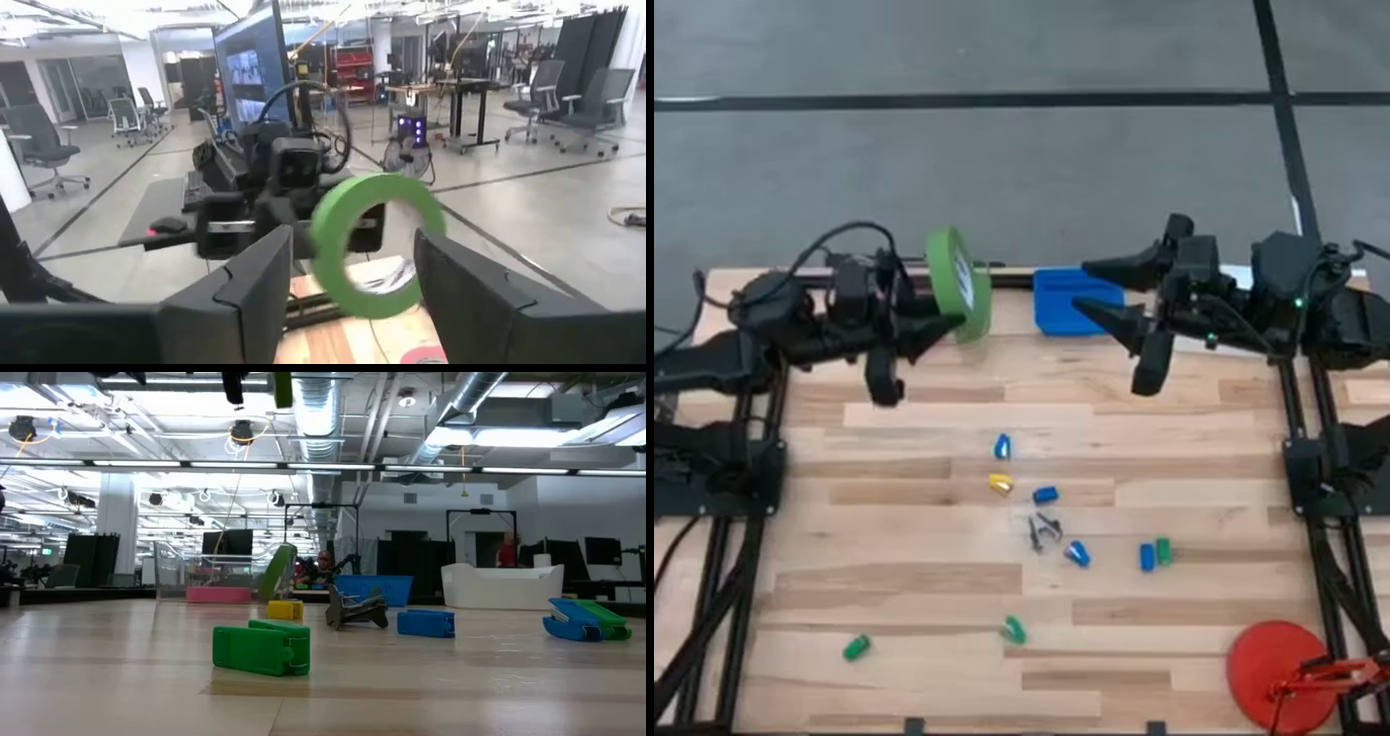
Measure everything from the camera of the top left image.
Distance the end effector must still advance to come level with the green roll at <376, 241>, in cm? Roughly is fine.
22 cm.

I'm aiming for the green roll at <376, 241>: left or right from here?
Right.

